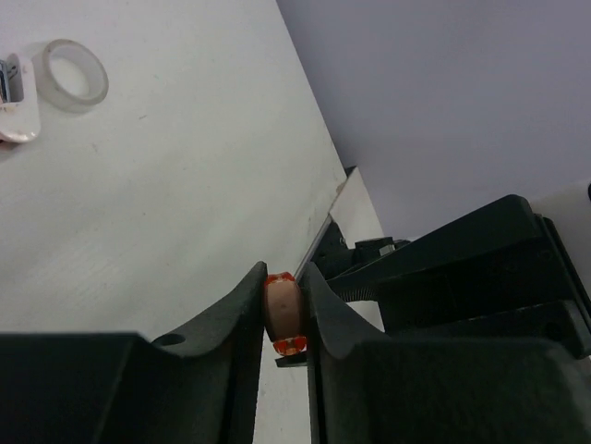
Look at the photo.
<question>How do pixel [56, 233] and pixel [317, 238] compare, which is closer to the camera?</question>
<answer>pixel [56, 233]</answer>
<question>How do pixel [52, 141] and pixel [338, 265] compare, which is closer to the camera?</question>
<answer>pixel [52, 141]</answer>
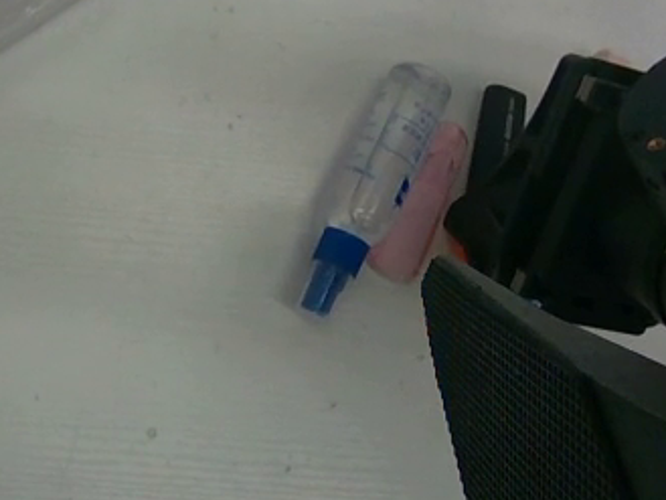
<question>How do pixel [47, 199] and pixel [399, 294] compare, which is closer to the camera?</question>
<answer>pixel [47, 199]</answer>
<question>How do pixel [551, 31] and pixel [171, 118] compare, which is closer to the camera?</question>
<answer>pixel [171, 118]</answer>
